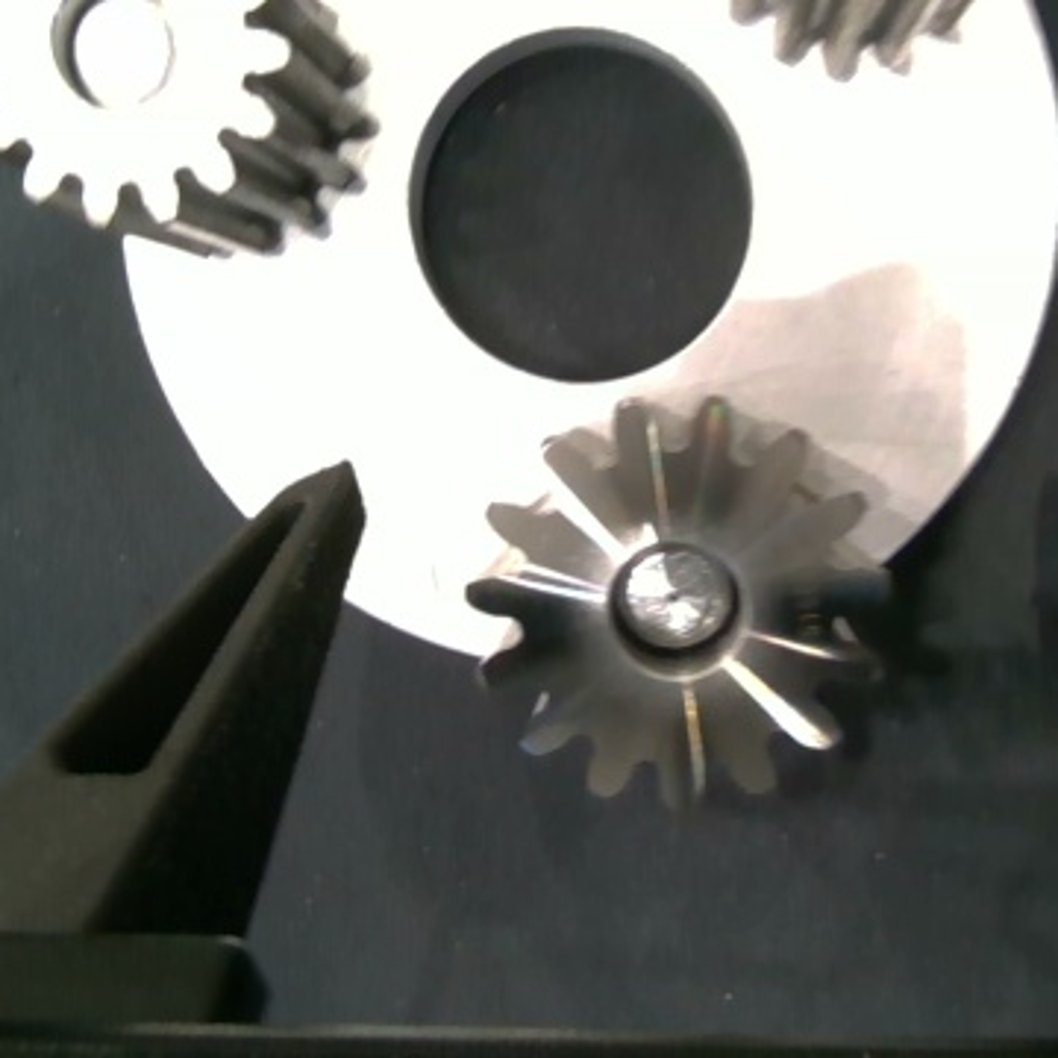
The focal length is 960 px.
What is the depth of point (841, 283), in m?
0.142
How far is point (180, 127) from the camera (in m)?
0.113
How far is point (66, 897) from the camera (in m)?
0.066
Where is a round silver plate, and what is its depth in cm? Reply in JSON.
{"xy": [865, 348], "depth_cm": 14.3}
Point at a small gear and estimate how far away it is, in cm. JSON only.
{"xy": [180, 119], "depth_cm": 11.3}
